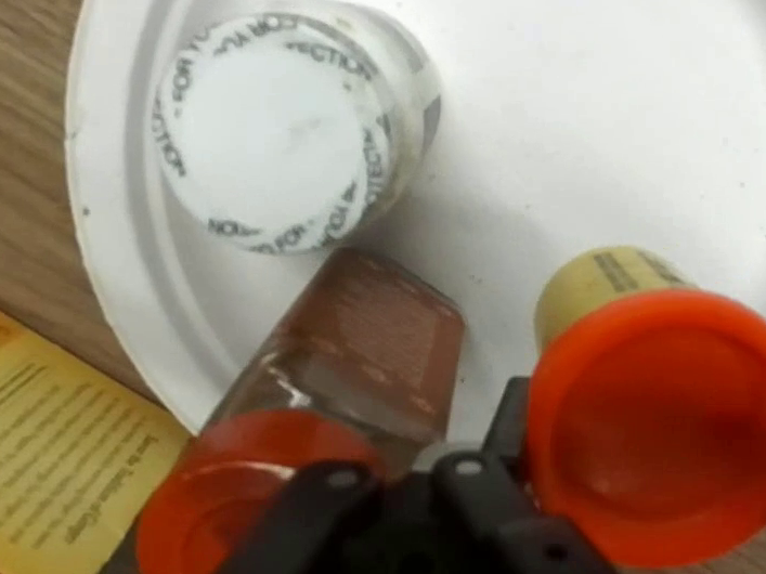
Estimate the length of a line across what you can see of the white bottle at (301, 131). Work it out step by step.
Physical size ~ 3.9 cm
Opposite edges: (251, 9), (345, 237)
Size in the image = sqrt((345 - 251)**2 + (237 - 9)**2) = 247 px
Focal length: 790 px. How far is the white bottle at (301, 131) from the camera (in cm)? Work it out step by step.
Depth = focal length * physical size / size in the image = 790 * 3.9 / 247 = 12.5 cm
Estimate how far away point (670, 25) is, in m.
0.204
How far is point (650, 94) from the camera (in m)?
0.211
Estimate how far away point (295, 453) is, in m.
0.136
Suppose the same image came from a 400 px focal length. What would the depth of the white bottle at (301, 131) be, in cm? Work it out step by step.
Depth = focal length * physical size / size in the image = 400 * 3.9 / 247 = 6.3 cm
